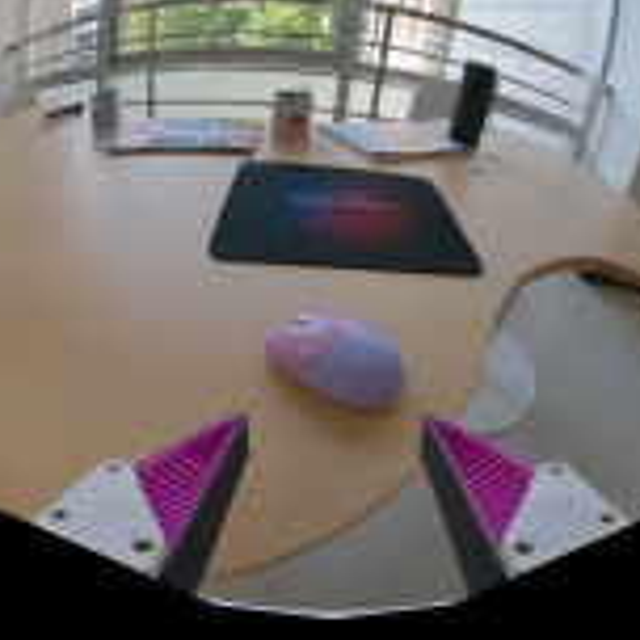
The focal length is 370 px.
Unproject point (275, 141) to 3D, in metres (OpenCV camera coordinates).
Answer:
(-0.082, -0.319, 0.605)

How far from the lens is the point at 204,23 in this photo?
1.42m

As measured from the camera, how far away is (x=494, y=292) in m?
0.36

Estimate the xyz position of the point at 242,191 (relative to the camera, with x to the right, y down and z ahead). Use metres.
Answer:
(-0.101, -0.163, 0.447)

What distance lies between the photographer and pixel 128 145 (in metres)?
0.54

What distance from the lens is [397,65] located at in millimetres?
1549

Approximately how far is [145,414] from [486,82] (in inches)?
33.92

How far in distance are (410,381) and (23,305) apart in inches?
14.20

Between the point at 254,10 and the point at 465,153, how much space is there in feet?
5.13

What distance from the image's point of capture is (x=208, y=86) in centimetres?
168.6

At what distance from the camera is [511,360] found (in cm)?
131.8

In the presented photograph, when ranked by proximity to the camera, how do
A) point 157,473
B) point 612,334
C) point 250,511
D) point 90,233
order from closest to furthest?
point 157,473
point 250,511
point 90,233
point 612,334

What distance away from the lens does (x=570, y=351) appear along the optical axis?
1390 mm

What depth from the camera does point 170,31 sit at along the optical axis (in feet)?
4.71

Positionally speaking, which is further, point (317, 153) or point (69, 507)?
point (317, 153)

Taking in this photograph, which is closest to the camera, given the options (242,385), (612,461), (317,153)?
(242,385)

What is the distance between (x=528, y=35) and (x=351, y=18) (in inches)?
51.93

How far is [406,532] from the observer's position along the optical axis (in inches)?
34.75

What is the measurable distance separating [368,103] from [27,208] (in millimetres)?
1799

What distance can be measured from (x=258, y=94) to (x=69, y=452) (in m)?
2.03

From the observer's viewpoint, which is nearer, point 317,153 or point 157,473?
point 157,473

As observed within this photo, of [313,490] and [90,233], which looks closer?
[313,490]

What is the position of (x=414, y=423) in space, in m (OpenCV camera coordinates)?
(0.065, 0.073, 0.245)
